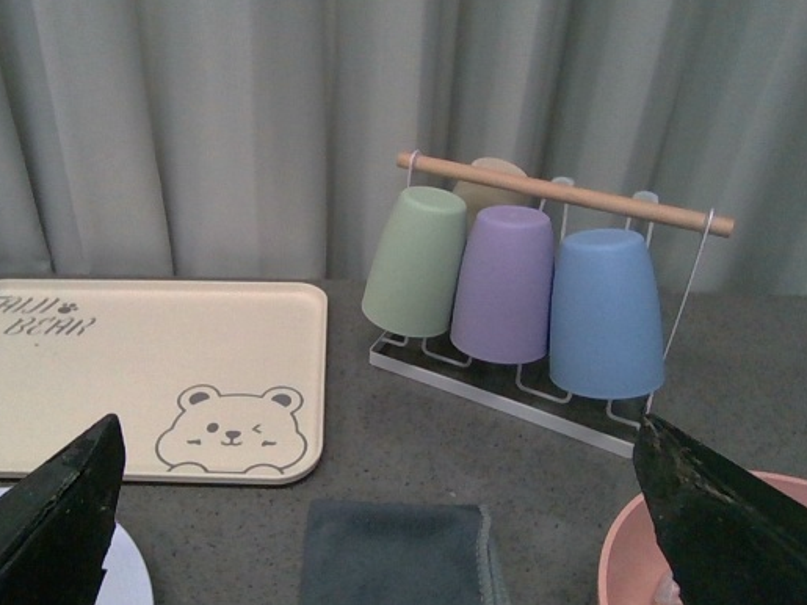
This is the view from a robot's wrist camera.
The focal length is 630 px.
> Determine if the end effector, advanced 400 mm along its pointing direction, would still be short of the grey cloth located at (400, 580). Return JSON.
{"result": false}
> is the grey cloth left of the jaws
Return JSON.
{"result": false}
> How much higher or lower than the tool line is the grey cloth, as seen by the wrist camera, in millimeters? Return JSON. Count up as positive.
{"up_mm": -272}
